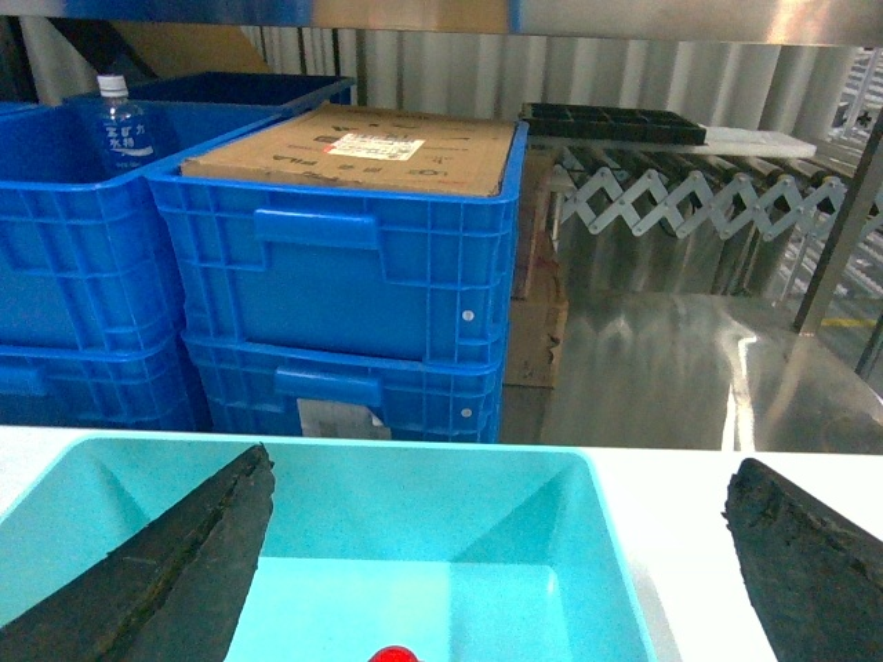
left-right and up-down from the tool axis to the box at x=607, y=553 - 7.1cm right, 16.7cm down
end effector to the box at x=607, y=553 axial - 11.8cm
